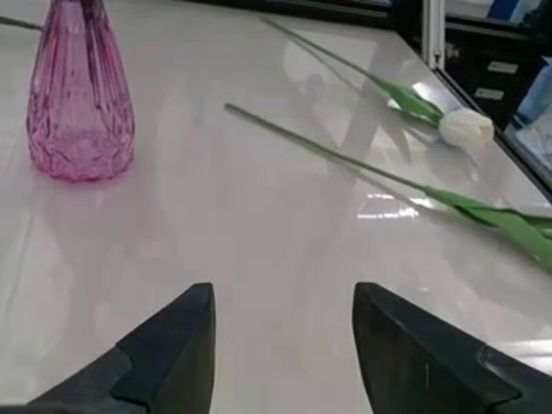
measured depth of the surface at (419, 173) = 16.1 in
the surface at (280, 208) range from camera = 13.1 in
lens-to-surface at (282, 167) distance = 14.7 in
